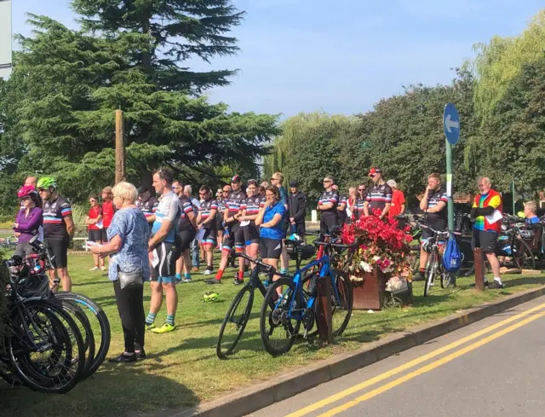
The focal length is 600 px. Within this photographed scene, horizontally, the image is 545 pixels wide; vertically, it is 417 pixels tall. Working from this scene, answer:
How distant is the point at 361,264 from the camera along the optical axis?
8.55 metres

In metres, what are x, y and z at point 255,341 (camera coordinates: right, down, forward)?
(-0.20, 1.51, 6.78)

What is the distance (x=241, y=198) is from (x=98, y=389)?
318 inches

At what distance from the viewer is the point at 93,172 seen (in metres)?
27.0

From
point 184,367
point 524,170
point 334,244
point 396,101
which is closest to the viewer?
point 184,367

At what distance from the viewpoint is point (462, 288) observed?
36.0ft

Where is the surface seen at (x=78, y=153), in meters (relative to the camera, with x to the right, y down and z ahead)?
(-9.43, -2.69, 29.11)

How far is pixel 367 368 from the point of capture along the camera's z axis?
21.0ft

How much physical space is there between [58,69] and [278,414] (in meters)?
25.7

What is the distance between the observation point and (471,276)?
12.7 meters

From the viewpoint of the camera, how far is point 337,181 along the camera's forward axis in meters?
61.6

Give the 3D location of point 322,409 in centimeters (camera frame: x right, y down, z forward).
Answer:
(43, 172, 511)

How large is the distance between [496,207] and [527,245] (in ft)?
10.5

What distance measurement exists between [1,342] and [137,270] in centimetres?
164

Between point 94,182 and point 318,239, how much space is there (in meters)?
21.9

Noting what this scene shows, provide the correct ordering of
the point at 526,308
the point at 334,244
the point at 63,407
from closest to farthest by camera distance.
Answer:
the point at 63,407 → the point at 334,244 → the point at 526,308

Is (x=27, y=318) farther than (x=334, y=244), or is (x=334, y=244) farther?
(x=334, y=244)

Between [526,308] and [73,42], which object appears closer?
[526,308]

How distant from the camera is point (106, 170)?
27109 millimetres

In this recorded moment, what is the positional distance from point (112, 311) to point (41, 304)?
14.9ft

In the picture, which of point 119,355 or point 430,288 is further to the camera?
point 430,288

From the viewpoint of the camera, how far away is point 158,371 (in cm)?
560

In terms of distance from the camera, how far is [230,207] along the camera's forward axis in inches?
519
